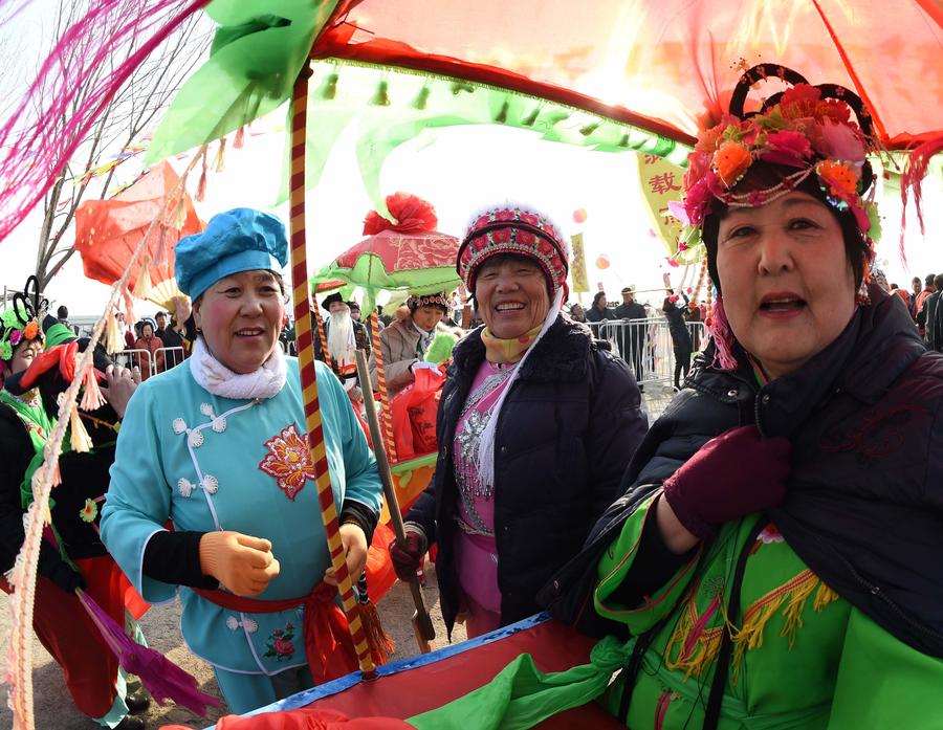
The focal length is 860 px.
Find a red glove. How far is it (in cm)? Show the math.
Location: (728, 480)
Opposite edges: (674, 511), (790, 445)
Size in pixels = sqrt((790 - 674)^2 + (511 - 445)^2) = 133 px
Actual size: about 19.3 cm
Depth = focal length * actual size / size in pixels = 860 * 19.3 / 133 = 124.8 cm
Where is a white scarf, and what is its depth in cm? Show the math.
Location: (497, 408)
Opposite edges: (482, 482), (562, 287)
Size in pixels = sqrt((562 - 482)^2 + (482 - 287)^2) = 211 px
Actual size: about 46.3 cm
Depth = focal length * actual size / size in pixels = 860 * 46.3 / 211 = 188.7 cm
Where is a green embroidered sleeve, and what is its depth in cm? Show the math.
Location: (621, 569)
Opposite edges: (636, 634), (639, 505)
Size in pixels = sqrt((639 - 636)^2 + (634 - 505)^2) = 129 px
Actual size: about 20.2 cm
Depth = focal length * actual size / size in pixels = 860 * 20.2 / 129 = 134.7 cm
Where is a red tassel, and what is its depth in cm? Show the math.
Location: (722, 336)
Opposite edges: (717, 297), (728, 369)
Size in pixels = sqrt((728 - 717)^2 + (369 - 297)^2) = 73 px
Actual size: about 11.7 cm
Depth = focal length * actual size / size in pixels = 860 * 11.7 / 73 = 137.8 cm
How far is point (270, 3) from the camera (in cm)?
116.5
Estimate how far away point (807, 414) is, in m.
1.221
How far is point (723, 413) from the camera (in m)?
1.395
